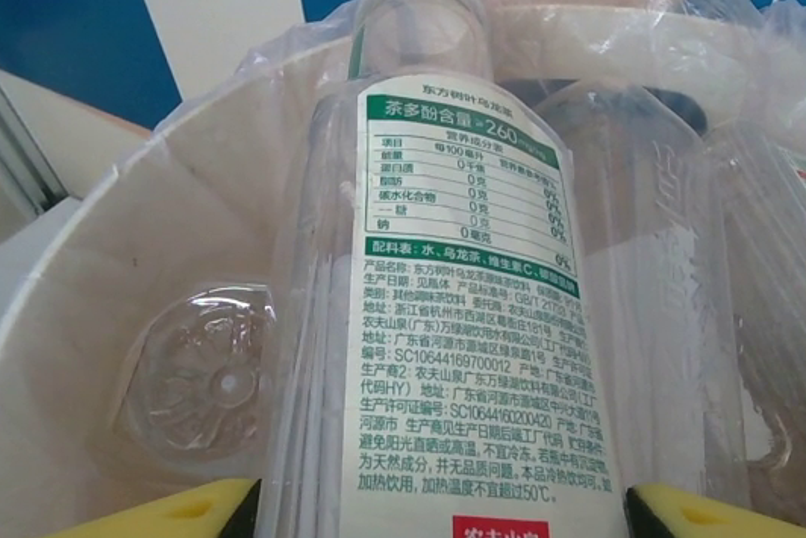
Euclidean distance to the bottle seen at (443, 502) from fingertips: 0.9 in
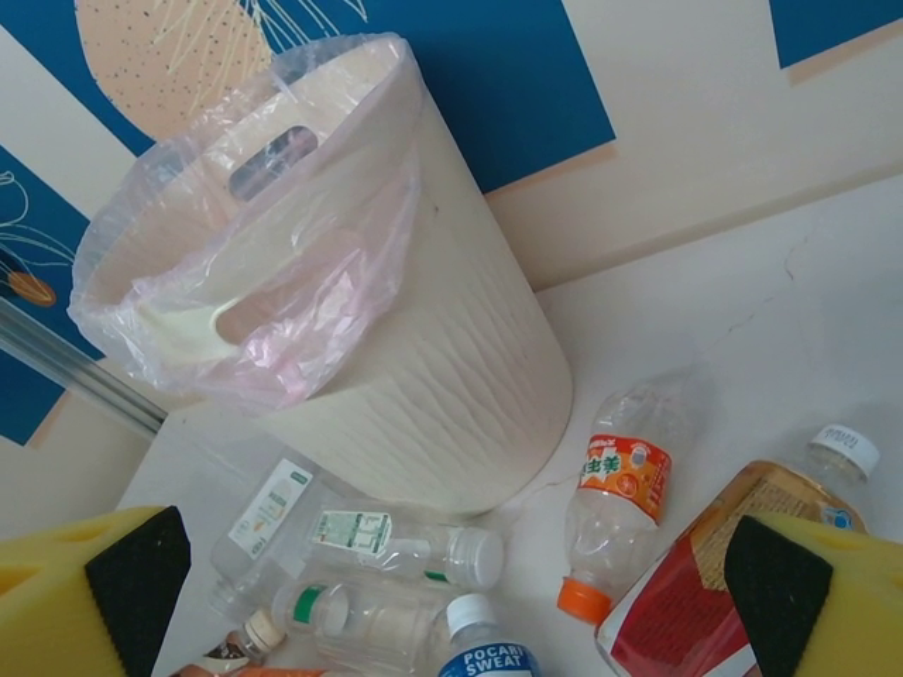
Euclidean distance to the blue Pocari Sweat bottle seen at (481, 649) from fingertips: 10.6 in
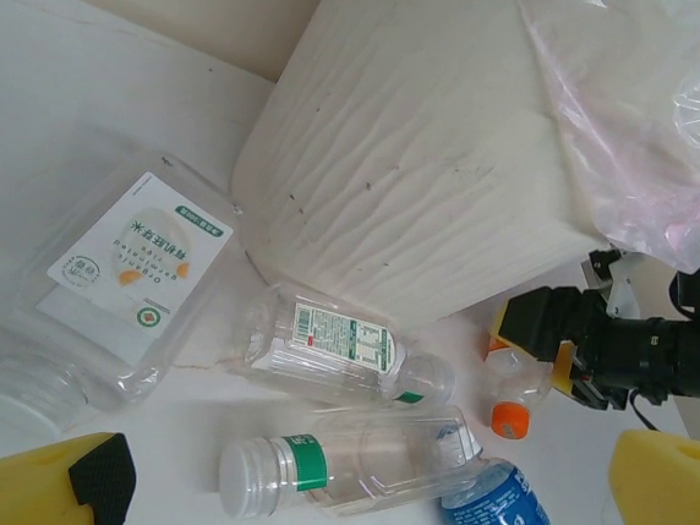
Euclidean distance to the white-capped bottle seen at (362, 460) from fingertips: 10.2 in
